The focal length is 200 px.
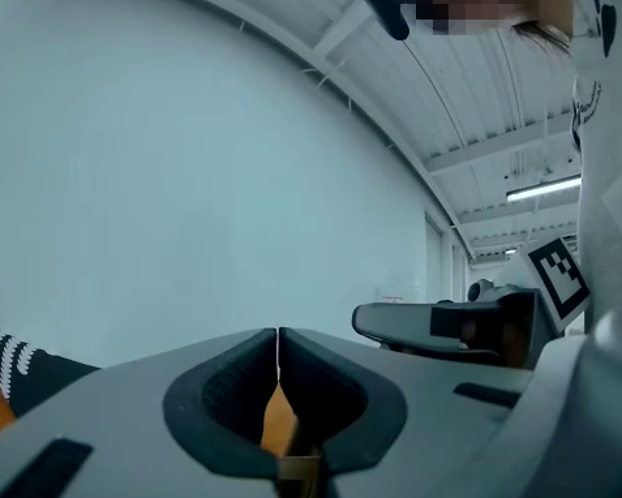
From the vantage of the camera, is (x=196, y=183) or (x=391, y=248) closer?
(x=196, y=183)

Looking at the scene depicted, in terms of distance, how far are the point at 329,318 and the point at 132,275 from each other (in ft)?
3.66

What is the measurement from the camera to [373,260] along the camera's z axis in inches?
67.58

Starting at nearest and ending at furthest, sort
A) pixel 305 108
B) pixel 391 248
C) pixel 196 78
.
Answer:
pixel 196 78 < pixel 305 108 < pixel 391 248

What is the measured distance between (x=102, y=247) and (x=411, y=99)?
2825 mm

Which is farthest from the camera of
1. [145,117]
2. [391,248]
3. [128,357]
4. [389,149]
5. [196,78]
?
[389,149]

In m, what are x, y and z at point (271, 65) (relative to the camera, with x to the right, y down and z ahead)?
(-0.261, -1.470, 1.190)

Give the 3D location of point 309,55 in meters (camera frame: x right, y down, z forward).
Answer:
(0.054, -1.625, 1.241)

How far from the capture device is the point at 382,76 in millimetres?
1551

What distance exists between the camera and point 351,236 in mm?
1528

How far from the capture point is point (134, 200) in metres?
0.59

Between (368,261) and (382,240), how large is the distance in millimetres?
349

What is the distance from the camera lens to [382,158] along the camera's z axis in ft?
7.00

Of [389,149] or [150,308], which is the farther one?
[389,149]

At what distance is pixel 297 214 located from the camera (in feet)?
3.89

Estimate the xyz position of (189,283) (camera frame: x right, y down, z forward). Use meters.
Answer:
(-0.501, 0.153, 0.726)

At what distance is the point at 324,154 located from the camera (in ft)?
4.70

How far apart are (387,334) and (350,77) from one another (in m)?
2.35

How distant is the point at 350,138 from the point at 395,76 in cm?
85.6

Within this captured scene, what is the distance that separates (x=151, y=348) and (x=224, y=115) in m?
1.22

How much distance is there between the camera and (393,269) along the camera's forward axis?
195.9cm

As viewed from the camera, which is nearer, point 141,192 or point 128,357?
point 128,357

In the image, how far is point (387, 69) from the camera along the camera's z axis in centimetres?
147.4
